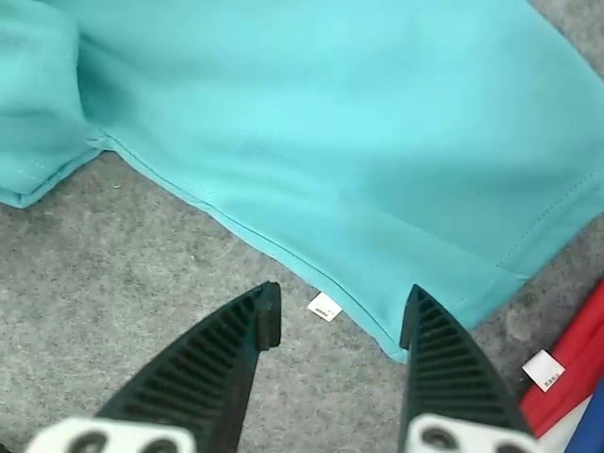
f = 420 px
dist the point at [77, 111] to the point at [221, 381] in centimetres?
=> 12 centimetres
Is the point at [517, 99] more remote from the camera than the point at [312, 360]?
=> no
How far back is the point at [155, 98] relative to the point at [221, 381], as seen by the camera in centimetres?
=> 8 centimetres
Looking at this photo, what's the depth of the point at [77, 111] in centimetres?
=> 16 centimetres
Please report the distance between the lens and the point at [374, 109]. [centimetres]
=> 17 centimetres
Measure the straight-line distance from the point at [374, 109] to the point at [155, 98]. [centimetres]
=> 9 centimetres
Let me check the distance from the point at [517, 99] to the point at [312, 360]. [centimetres]
=> 16 centimetres
